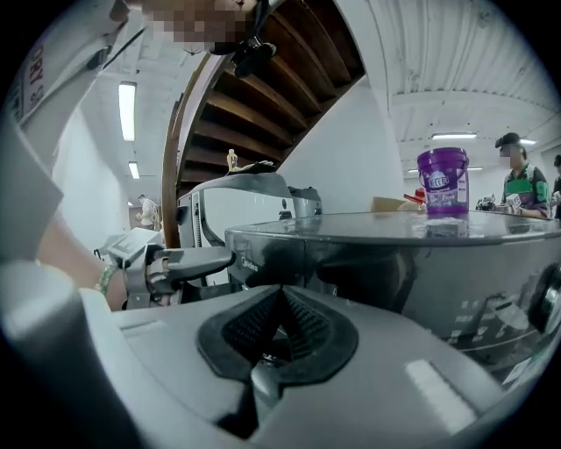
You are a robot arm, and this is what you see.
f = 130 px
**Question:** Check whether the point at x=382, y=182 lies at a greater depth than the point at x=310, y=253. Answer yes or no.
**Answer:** yes

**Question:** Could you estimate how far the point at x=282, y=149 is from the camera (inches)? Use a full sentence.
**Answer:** The camera is separated from the point at x=282, y=149 by 68.4 in.

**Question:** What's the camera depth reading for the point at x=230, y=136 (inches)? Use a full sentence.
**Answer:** The distance from the camera to the point at x=230, y=136 is 45.4 in.

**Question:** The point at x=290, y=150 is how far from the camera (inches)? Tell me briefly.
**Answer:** The camera depth at the point at x=290, y=150 is 67.5 in.

